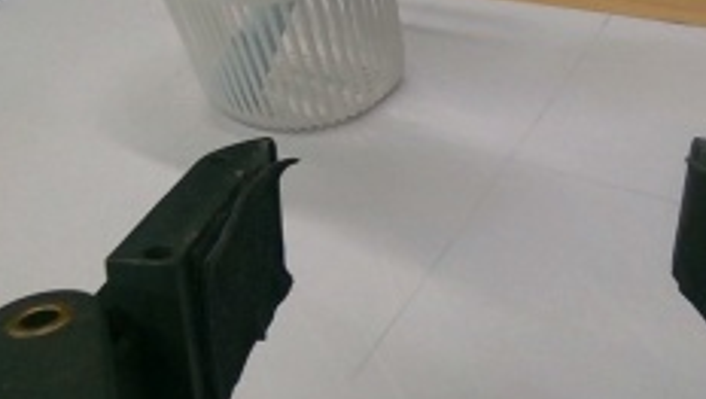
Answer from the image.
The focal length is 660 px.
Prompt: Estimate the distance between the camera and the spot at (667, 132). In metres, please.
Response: 0.305

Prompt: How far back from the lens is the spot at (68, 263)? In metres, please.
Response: 0.328

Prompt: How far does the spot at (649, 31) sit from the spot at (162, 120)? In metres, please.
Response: 0.295

